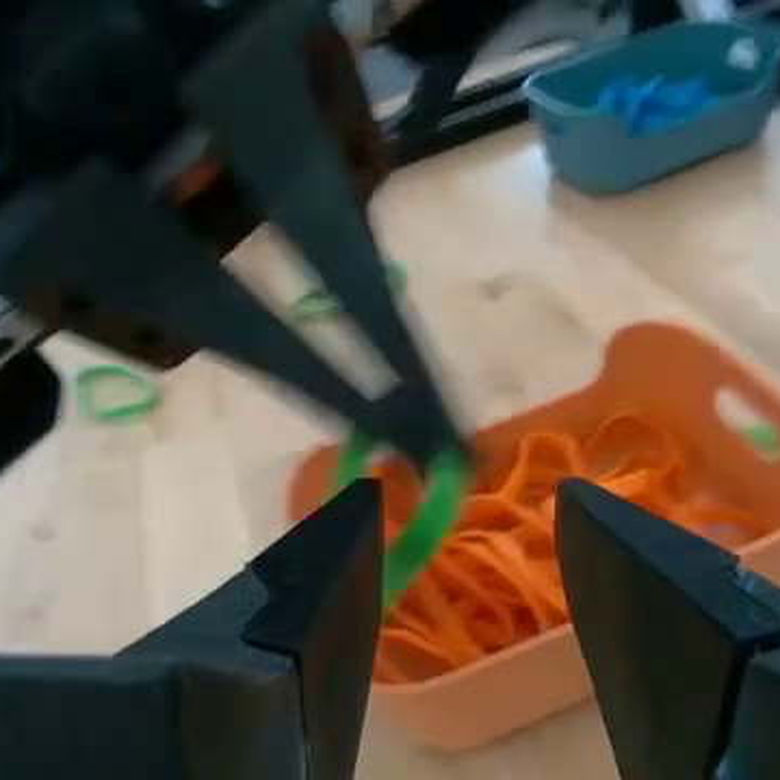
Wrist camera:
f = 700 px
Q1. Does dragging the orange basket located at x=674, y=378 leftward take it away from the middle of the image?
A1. No.

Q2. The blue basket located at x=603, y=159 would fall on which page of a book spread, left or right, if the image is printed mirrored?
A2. Left.

